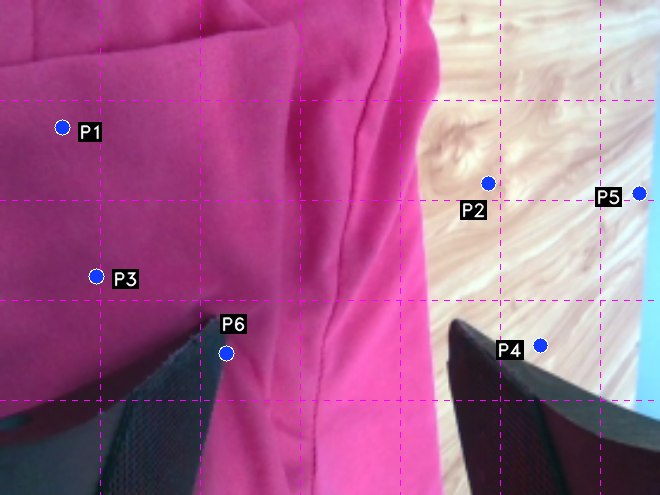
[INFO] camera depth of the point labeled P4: 342 millimetres
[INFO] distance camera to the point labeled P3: 120 millimetres
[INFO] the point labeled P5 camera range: 466 millimetres
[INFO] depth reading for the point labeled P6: 147 millimetres
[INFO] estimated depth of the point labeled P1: 113 millimetres
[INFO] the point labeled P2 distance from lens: 261 millimetres
